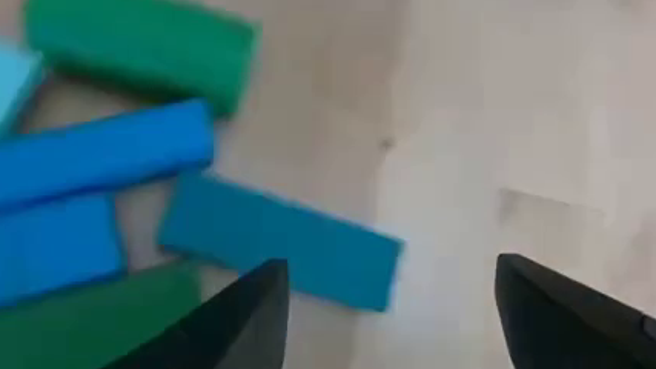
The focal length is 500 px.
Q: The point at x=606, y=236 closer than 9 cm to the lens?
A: No.
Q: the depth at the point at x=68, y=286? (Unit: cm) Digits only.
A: 13.5
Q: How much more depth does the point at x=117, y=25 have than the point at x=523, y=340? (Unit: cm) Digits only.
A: 5.3
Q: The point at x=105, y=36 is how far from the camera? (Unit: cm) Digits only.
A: 13.9
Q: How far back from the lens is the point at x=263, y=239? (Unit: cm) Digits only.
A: 14.8
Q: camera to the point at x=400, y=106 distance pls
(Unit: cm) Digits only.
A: 18.2
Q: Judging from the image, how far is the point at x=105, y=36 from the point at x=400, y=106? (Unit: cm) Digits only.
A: 9.9
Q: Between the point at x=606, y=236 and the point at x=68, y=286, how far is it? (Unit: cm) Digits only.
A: 18.7
